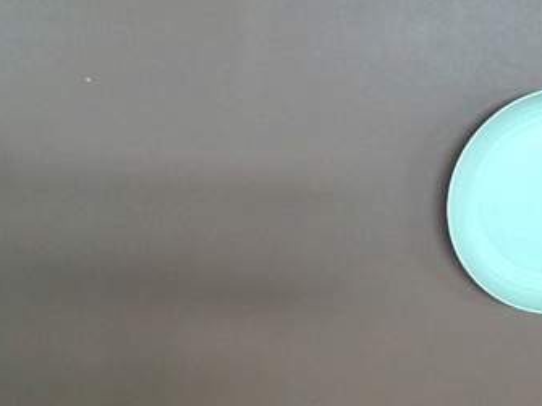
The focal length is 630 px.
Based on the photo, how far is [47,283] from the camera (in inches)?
27.75

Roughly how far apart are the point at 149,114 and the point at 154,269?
162 mm

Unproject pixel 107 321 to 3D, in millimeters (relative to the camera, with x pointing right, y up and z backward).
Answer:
(-178, -131, -702)

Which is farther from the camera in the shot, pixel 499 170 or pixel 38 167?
pixel 38 167

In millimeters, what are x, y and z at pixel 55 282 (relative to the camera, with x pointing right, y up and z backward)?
(-233, -88, -703)

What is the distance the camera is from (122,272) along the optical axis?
0.689 metres

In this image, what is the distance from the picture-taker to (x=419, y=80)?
606mm

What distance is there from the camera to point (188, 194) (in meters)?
0.663

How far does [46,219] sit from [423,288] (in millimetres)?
406

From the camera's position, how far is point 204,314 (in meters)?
0.683

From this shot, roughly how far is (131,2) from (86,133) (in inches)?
5.41

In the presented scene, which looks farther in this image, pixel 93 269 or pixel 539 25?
pixel 93 269

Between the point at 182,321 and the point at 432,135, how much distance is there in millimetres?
331

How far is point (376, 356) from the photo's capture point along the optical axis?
26.04 inches

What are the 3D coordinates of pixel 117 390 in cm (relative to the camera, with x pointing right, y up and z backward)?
(-17.4, -21.4, -71.6)

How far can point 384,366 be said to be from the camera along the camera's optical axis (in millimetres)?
662

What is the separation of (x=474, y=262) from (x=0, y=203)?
0.501 meters

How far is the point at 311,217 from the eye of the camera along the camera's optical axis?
2.122ft

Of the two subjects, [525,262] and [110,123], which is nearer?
[525,262]

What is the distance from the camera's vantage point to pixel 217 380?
27.36 inches

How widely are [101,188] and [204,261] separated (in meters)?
0.131
